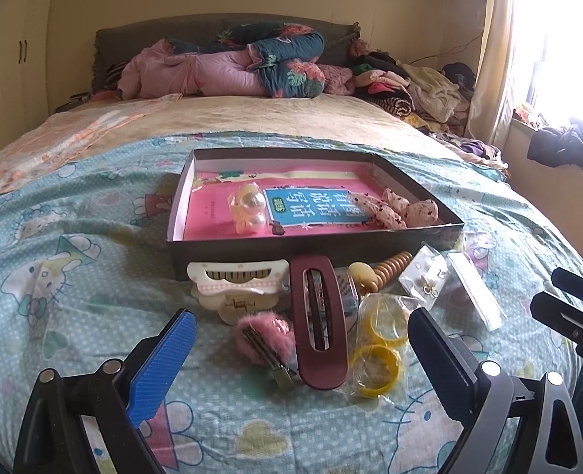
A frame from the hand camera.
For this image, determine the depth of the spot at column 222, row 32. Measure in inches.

51.3 in.

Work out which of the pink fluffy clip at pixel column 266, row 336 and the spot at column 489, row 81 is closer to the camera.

The pink fluffy clip at pixel column 266, row 336, by the look of it.

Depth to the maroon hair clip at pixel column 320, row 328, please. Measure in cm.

Close to 15.7 cm.

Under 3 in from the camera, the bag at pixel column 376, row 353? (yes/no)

no

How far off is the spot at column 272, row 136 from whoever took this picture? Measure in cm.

The spot at column 272, row 136 sits about 54.2 cm away.

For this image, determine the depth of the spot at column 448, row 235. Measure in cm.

Looks like 25.3 cm.

